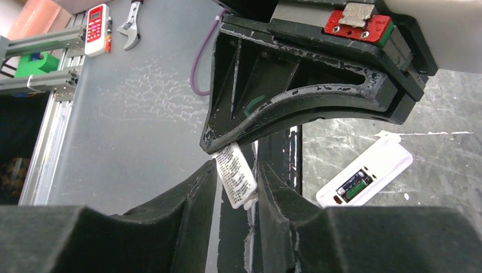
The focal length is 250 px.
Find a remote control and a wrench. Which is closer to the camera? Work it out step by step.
Remote control: pixel (372, 168), depth ~ 32.0 cm
Wrench: pixel (132, 16), depth ~ 56.1 cm
Depths: 32.0 < 56.1
Closer: remote control
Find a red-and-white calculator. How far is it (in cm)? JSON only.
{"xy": [96, 21], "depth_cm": 58.8}
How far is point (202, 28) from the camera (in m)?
0.496
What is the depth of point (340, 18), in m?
0.078
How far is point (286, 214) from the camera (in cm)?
7.2
